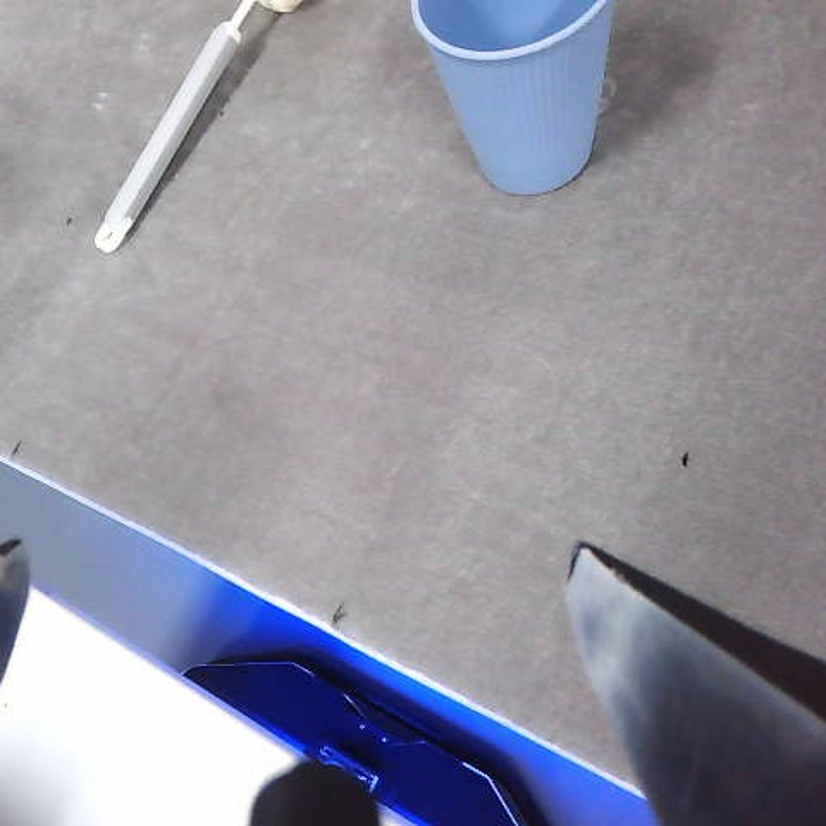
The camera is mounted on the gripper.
Scanning the image from right to left, is the cup at pixel 520,64 passed before the brush handle at pixel 214,59?
yes
In a mirrored, selfie-style preview of this shot, which way from the cup at pixel 520,64 is the brush handle at pixel 214,59: right or left?
right
